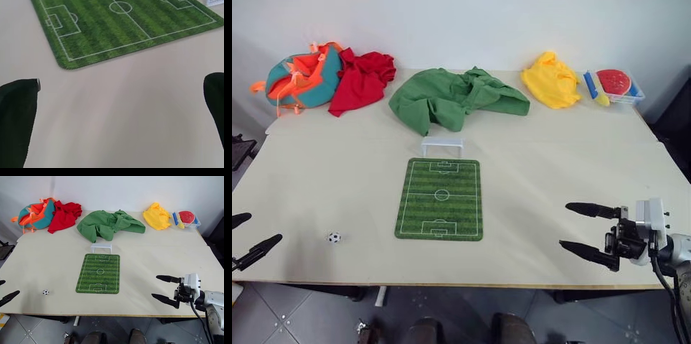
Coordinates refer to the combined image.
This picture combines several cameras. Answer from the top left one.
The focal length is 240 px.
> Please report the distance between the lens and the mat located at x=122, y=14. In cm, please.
Around 33.8 cm
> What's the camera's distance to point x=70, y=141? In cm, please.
Around 20.1 cm
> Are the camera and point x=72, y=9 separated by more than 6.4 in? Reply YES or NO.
YES
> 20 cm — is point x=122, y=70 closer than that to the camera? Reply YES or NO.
NO
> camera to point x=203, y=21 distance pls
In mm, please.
Around 326 mm
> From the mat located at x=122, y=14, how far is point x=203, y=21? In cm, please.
Around 11.1 cm
